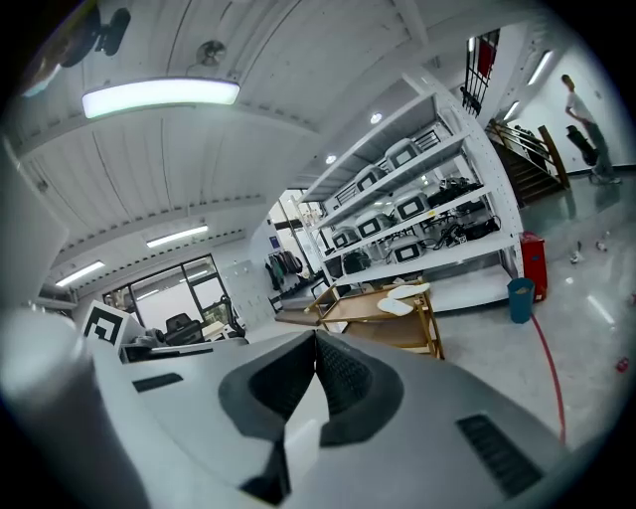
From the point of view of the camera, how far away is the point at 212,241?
394.4 centimetres

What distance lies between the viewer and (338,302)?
117.0 cm

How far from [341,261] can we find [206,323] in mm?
4023

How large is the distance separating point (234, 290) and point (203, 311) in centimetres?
118.8

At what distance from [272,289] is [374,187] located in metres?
4.242

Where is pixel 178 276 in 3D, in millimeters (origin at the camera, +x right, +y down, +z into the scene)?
(-3833, 505, 3335)

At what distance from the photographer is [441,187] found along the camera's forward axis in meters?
1.036

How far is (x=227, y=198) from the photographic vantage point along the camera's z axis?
8.609ft

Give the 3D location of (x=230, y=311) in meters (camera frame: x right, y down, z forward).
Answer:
(-1.417, 0.876, 2.228)

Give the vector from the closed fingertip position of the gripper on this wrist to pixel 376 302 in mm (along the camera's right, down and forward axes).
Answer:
(373, 214, 752)

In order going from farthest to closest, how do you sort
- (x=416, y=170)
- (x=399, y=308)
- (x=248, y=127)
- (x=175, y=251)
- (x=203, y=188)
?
(x=175, y=251) > (x=203, y=188) > (x=248, y=127) > (x=416, y=170) > (x=399, y=308)

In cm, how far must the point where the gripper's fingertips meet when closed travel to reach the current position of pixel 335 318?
89.8

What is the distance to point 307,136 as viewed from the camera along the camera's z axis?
1941 mm

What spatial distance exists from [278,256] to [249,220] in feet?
4.772

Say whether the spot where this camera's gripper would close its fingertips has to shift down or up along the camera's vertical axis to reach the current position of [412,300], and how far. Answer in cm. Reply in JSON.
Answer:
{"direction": "down", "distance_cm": 15.1}

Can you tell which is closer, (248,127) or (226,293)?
(248,127)

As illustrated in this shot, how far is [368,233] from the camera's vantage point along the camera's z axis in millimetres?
1511

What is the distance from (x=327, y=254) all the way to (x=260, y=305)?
2955 mm

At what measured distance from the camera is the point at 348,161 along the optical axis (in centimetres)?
142.4

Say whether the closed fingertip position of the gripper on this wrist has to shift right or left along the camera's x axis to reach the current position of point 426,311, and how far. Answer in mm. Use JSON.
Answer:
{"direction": "right", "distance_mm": 700}

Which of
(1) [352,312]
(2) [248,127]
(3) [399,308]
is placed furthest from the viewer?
(2) [248,127]

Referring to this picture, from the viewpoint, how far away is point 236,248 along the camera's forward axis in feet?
14.287

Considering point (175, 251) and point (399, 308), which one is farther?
point (175, 251)

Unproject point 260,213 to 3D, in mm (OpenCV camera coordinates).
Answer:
(-1414, -1174, 3669)

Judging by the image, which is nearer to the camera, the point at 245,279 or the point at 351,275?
the point at 351,275

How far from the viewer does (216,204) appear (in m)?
2.523

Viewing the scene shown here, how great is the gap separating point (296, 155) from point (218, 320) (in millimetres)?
4517
